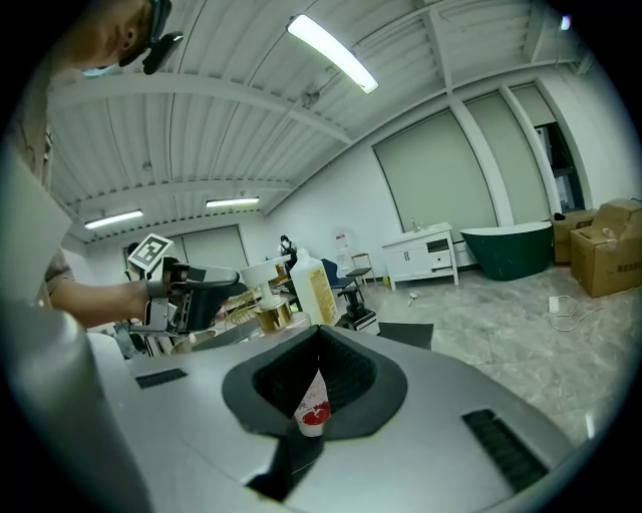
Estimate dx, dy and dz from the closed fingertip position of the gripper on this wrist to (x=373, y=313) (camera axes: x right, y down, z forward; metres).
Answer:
(0.136, 0.094, 0.239)

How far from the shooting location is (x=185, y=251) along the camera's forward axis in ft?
11.29

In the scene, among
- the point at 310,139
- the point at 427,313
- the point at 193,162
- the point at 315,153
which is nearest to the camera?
the point at 427,313

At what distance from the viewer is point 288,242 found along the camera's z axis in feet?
11.81

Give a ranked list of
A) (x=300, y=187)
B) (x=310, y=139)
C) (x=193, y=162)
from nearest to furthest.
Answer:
(x=193, y=162) → (x=310, y=139) → (x=300, y=187)

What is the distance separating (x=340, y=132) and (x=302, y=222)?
2419 millimetres

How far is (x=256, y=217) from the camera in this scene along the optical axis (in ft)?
16.25

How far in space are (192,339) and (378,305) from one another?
239.4 centimetres

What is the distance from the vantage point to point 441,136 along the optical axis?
169.1 centimetres

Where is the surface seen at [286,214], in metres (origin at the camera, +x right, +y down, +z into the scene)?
(-1.055, -1.182, 4.480)

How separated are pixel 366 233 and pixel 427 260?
4.402 ft

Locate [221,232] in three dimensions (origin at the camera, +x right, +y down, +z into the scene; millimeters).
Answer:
(-3121, -645, 4219)

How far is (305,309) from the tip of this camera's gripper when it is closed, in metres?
0.36

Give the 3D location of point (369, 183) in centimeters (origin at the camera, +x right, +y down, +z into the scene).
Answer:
(94.7, -135.8, 271.7)

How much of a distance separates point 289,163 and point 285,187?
0.76 m

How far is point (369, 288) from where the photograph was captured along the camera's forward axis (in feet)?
9.08

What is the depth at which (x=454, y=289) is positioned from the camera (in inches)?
61.87

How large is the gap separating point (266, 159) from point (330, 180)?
1.46m

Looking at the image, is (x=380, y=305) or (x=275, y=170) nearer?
(x=380, y=305)

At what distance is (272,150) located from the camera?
2.34 meters

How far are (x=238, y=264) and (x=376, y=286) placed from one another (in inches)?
160.75

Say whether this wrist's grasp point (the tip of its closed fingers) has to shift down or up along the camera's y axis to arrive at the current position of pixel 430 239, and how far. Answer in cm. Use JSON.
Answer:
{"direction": "up", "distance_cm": 23.5}

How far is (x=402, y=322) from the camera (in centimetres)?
143.9

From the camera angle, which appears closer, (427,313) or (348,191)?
(427,313)

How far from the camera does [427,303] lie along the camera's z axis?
1575 millimetres

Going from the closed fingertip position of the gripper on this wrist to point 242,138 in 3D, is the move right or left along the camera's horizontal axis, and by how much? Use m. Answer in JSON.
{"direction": "left", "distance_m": 1.186}
